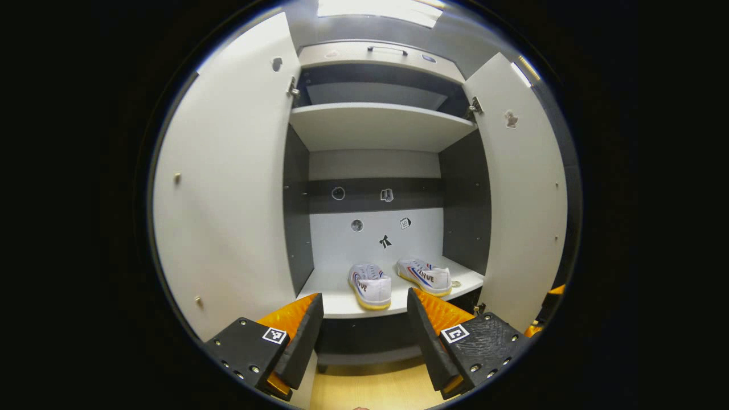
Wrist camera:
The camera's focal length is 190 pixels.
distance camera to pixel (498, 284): 33.6 cm.
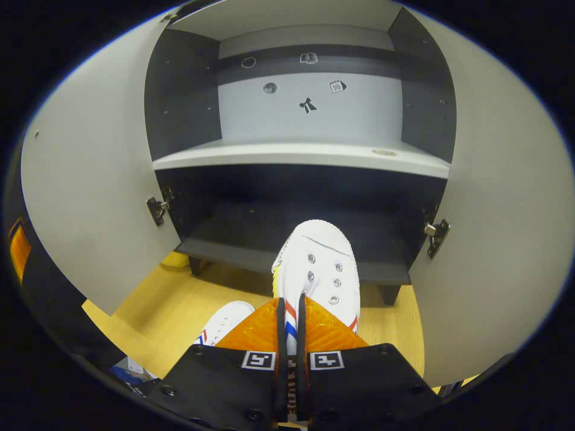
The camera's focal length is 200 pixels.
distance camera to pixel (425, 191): 24.1 cm.
